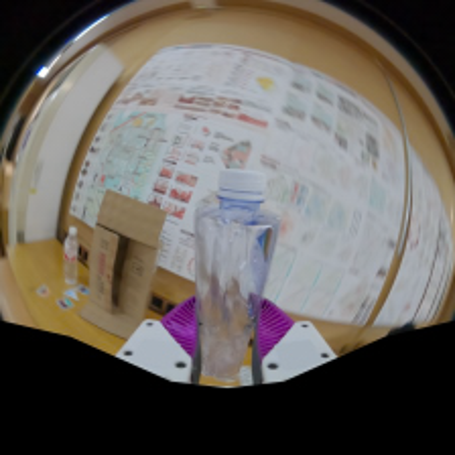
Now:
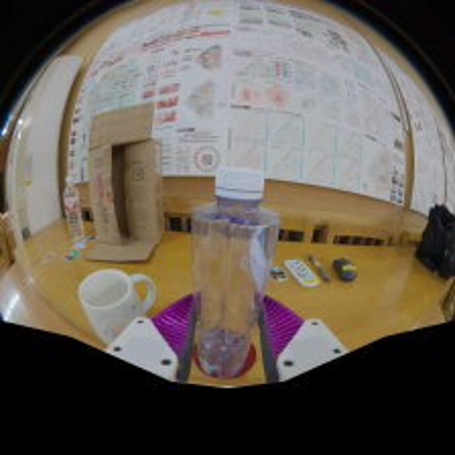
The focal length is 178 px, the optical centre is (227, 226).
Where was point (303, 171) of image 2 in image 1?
[278, 298]
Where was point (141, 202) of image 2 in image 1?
[134, 290]
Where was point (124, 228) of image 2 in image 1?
[115, 298]
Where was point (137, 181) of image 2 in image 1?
[135, 274]
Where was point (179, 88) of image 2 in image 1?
[196, 183]
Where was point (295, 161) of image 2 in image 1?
[274, 289]
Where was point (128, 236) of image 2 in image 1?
[117, 306]
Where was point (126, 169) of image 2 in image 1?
[128, 258]
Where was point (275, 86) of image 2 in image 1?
[283, 214]
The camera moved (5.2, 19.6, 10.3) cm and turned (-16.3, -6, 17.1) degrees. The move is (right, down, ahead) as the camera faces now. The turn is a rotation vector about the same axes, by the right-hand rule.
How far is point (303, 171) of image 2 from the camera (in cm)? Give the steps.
Same point in image 1: (278, 298)
Lens distortion: too large to triangulate
Depth by eye ≈ 52.3 cm
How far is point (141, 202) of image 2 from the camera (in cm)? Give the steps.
Same point in image 1: (134, 290)
Lens distortion: too large to triangulate
Depth by eye ≈ 45.6 cm
